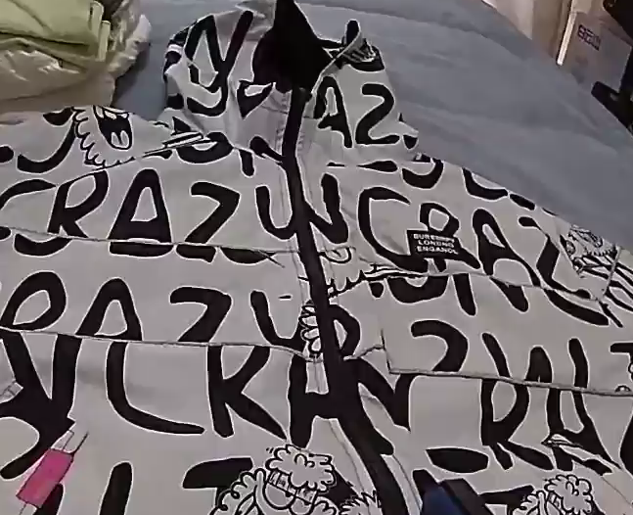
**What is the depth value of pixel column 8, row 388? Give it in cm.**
29.4cm

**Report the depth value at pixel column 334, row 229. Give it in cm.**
48.1cm

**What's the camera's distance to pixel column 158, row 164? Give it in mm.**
487mm

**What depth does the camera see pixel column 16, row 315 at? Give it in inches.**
13.4in

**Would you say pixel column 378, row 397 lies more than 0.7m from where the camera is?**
no

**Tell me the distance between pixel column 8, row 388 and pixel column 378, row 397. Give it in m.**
0.214m

